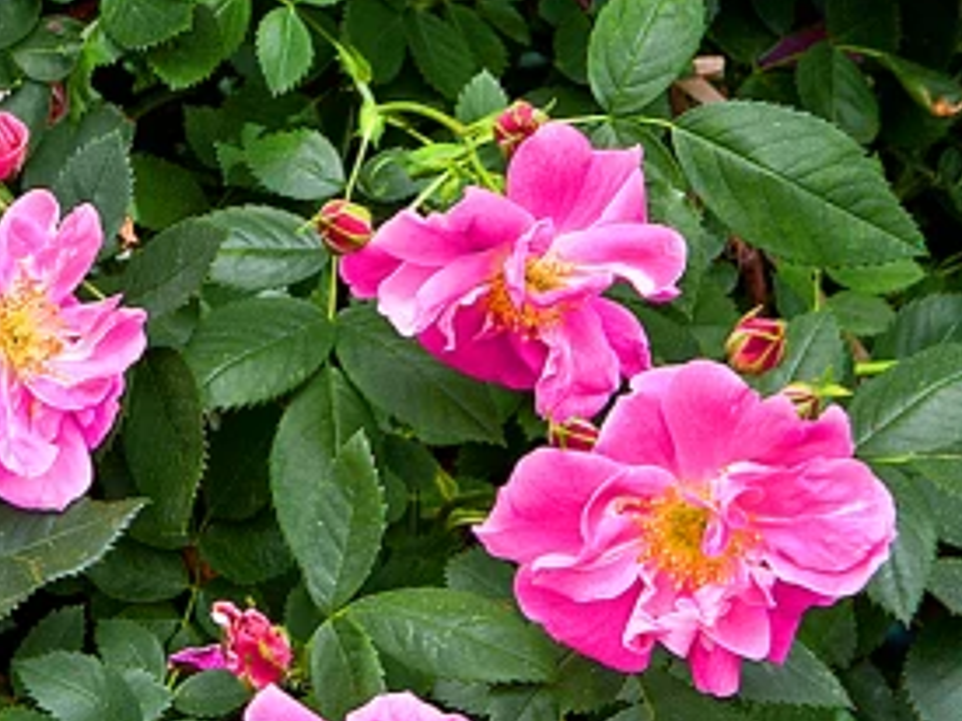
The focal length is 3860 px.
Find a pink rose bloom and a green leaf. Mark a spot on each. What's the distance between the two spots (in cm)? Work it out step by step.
Pink rose bloom: at (690, 526), depth ≈ 108.8 cm
Green leaf: at (795, 187), depth ≈ 118.2 cm
Gap in the image plane ≈ 10.5 cm
Depth gap = 118.2 - 108.8 = 9.4 cm
Straight-line distance = sqrt(gap in the image plane^2 + depth gap^2) = sqrt(10.5^2 + 9.4^2) = 14.1 cm
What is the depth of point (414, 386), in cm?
116.0
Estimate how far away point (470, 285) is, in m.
1.123
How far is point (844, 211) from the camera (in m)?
1.177
